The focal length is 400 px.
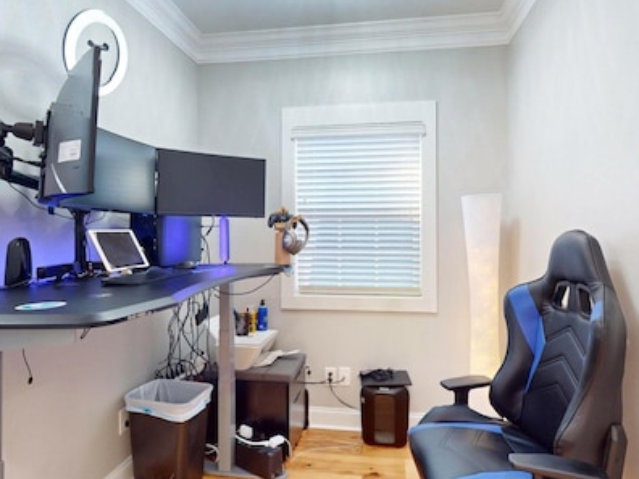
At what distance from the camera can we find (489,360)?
2290 millimetres

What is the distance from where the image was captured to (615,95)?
1358mm

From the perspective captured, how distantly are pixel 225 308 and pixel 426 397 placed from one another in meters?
1.47

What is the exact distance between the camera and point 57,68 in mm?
1668

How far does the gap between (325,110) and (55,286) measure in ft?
6.46

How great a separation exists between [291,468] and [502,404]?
4.10ft

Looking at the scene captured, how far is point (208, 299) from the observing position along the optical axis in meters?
2.80

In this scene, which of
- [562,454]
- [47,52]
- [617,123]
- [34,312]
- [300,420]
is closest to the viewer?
[34,312]

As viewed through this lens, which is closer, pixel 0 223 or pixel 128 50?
pixel 0 223

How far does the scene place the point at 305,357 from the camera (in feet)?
8.96

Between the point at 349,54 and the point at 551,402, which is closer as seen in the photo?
the point at 551,402

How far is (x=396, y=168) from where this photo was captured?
2729 mm

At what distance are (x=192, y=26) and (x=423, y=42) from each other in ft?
5.12

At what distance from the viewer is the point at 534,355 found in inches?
61.0

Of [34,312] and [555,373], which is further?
[555,373]

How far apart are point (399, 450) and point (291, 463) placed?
0.66m

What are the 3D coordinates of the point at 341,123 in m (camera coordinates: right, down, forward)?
(0.15, -0.81, 2.72)

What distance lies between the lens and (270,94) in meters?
2.83

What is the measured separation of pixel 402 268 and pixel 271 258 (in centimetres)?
93

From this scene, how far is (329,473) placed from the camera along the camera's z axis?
7.19ft

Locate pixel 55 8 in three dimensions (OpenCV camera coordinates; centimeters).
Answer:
(-111, -98, 167)

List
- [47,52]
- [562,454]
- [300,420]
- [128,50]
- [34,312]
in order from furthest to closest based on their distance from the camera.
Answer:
[300,420] → [128,50] → [47,52] → [562,454] → [34,312]

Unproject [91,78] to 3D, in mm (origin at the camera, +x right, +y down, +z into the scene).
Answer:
(-665, -472, 1154)
